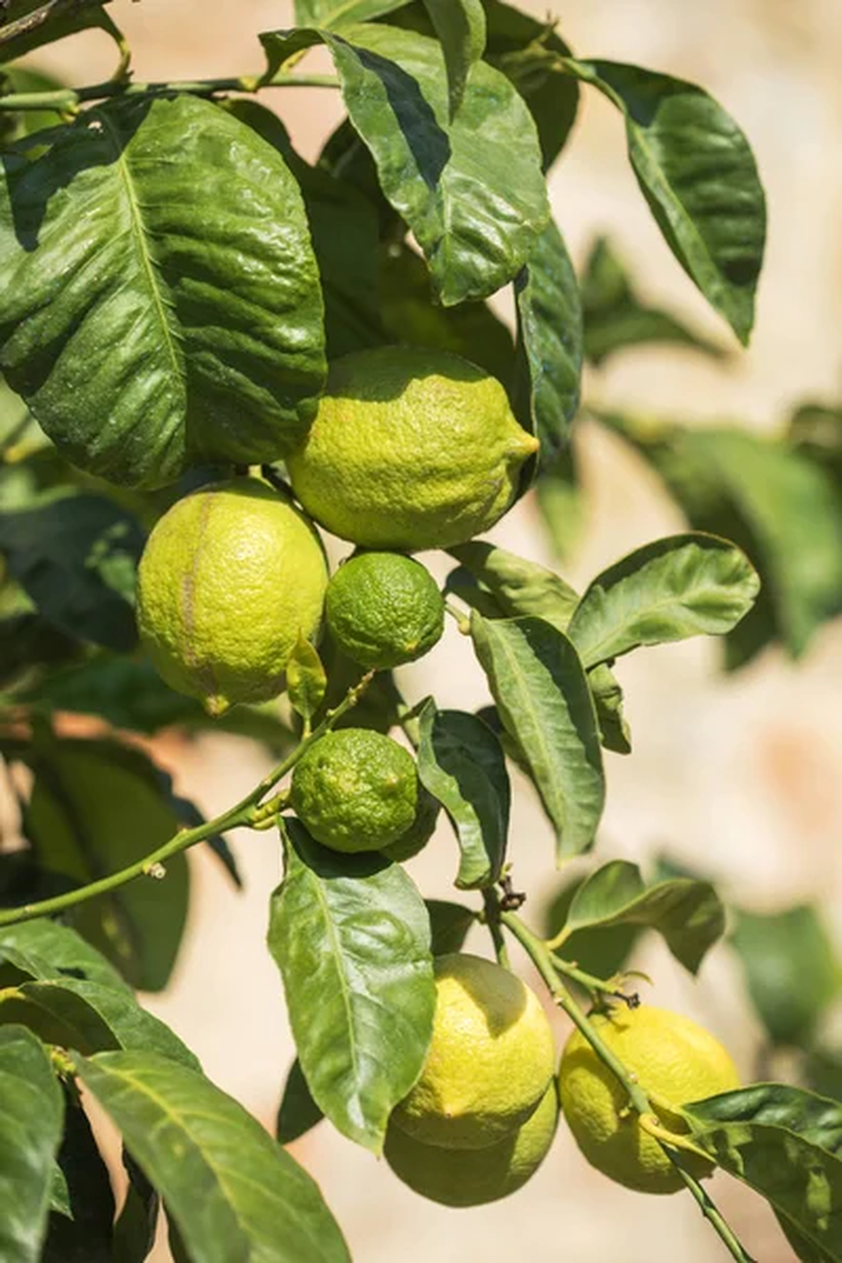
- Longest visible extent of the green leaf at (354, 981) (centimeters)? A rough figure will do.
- 11 cm
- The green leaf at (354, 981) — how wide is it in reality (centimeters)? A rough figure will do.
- 5 cm
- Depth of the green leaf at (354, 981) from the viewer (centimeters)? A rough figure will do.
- 80 cm
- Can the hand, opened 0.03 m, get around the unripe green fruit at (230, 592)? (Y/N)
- N
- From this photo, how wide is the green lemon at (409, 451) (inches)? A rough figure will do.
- 3 in
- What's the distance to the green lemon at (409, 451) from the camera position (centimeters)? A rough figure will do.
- 82 cm
